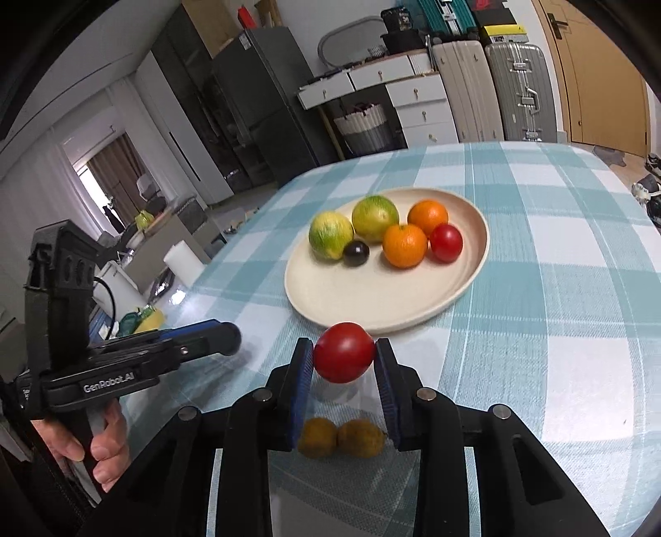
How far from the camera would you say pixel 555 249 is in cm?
16.8

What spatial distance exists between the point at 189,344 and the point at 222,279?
240 millimetres

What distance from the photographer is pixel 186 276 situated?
52.7 cm

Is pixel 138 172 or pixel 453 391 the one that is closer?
pixel 453 391

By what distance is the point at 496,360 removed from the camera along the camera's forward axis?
0.449 feet

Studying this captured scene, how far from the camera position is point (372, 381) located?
0.164 meters

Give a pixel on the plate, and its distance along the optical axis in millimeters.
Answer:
(351, 298), 225 millimeters

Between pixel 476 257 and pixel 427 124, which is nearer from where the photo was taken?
pixel 476 257

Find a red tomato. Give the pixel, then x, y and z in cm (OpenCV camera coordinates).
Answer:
(344, 352), at (0.1, 3.0, 11.3)

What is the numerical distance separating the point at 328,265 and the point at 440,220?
12.4 cm

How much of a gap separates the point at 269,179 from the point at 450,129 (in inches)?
67.09

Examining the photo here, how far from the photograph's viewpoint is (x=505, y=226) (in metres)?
0.213

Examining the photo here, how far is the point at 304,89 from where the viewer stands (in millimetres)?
1304

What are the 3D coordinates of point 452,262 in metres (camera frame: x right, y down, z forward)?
(0.095, -0.020, 0.204)

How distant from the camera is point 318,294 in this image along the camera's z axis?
24.2 cm

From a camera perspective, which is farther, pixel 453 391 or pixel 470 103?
pixel 470 103

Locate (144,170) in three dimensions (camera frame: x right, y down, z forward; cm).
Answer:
(-302.4, -176.8, 268.4)

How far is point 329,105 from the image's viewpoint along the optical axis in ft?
5.240

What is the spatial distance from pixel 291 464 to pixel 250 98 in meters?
2.164
